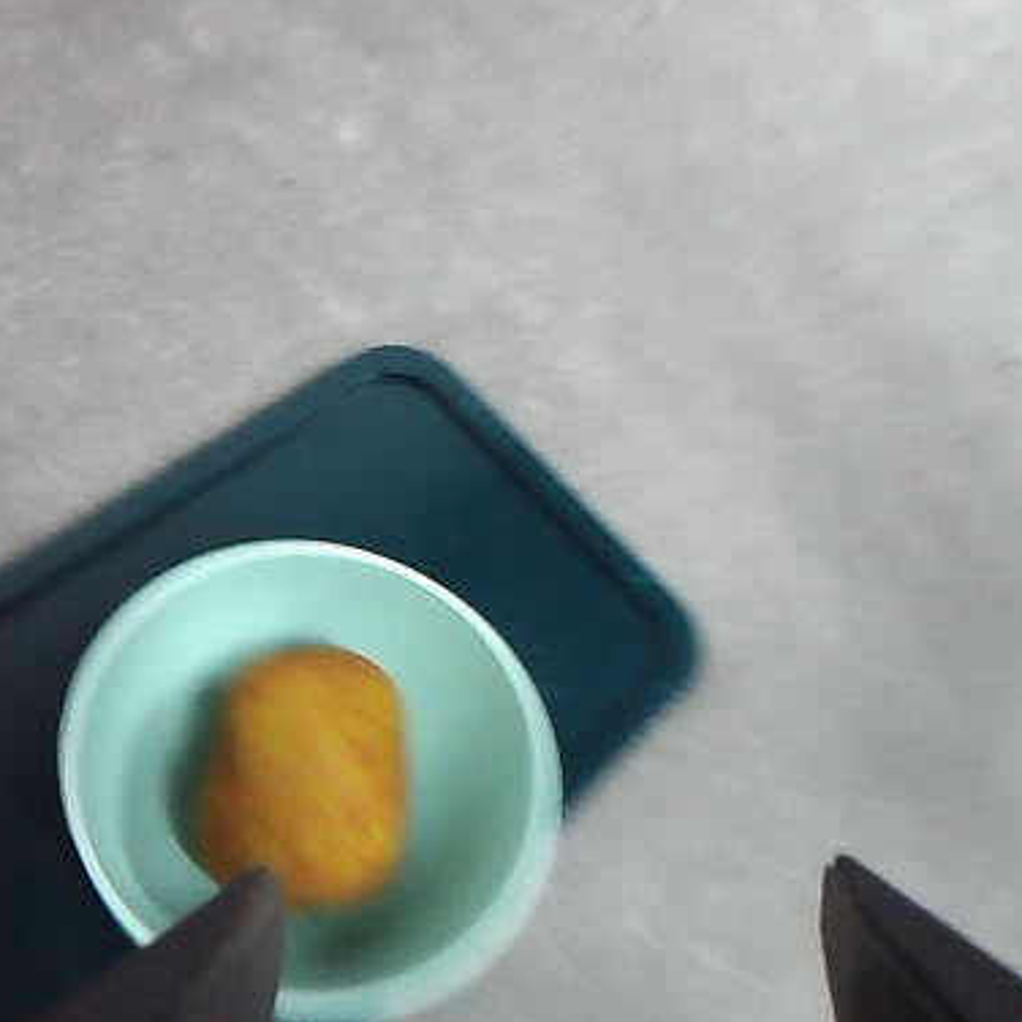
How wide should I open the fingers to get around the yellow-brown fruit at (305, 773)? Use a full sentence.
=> A gripper closing on the yellow-brown fruit at (305, 773) needs an opening of about 5.5 cm.
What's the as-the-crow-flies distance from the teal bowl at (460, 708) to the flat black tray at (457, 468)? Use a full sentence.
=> Between the teal bowl at (460, 708) and the flat black tray at (457, 468), the distance is 11.4 cm.
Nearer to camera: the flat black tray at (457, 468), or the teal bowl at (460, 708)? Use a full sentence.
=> Looking at the flat black tray at (457, 468) and the teal bowl at (460, 708), what sits nearer the lens is the teal bowl.
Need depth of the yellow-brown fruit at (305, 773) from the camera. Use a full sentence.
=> The camera is separated from the yellow-brown fruit at (305, 773) by 32.0 cm.
